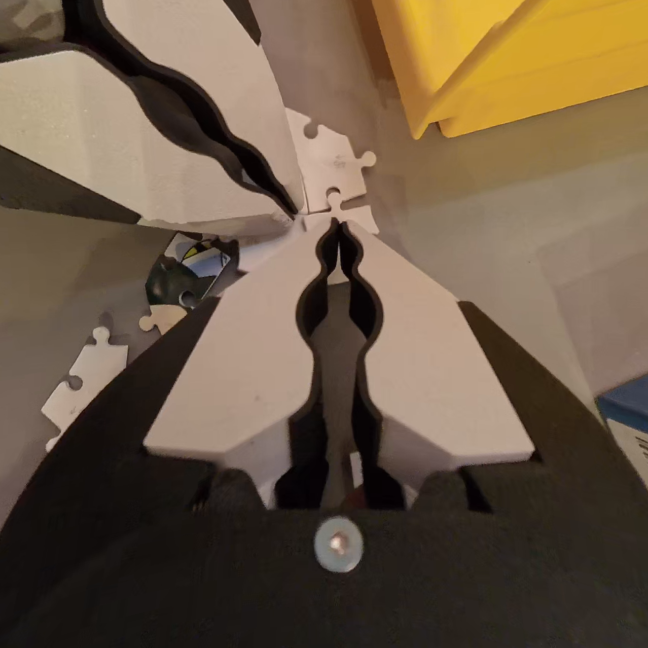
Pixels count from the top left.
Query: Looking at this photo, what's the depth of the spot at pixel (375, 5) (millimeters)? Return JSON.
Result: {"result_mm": 120}
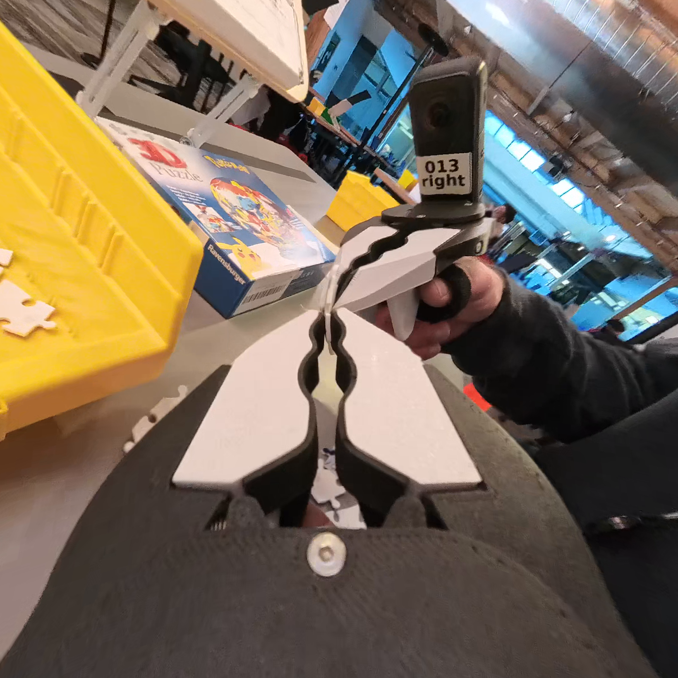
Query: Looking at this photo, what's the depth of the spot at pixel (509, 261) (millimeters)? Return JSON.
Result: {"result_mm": 2711}
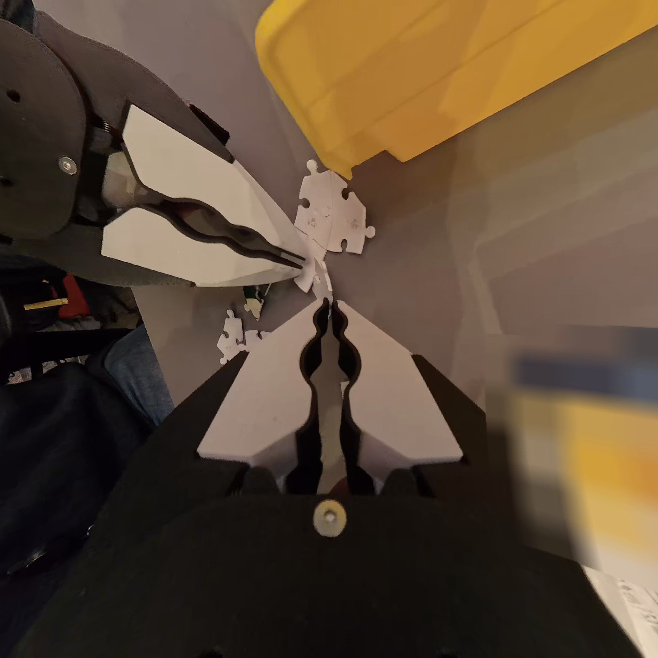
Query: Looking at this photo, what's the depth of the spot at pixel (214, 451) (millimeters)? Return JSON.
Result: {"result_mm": 64}
